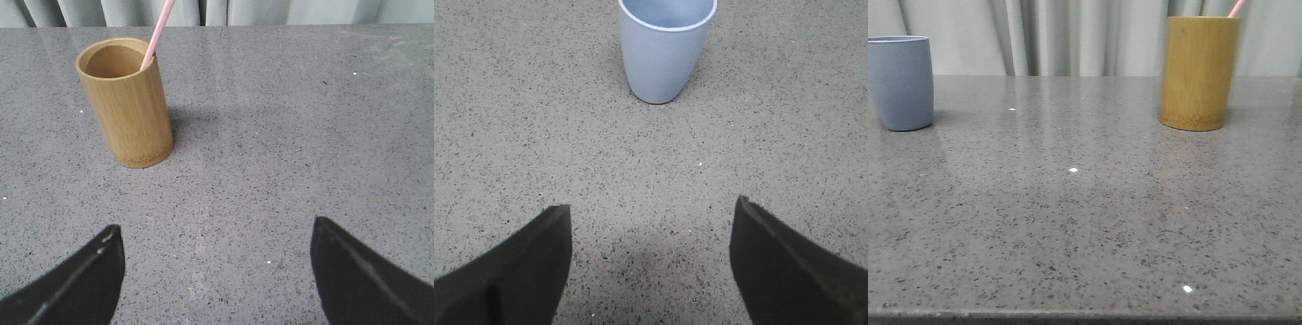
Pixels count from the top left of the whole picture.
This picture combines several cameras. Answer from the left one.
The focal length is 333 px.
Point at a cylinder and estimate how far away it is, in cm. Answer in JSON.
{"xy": [129, 102], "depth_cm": 33.0}
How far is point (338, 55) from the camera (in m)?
0.56
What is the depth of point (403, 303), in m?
0.07
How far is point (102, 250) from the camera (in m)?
0.09
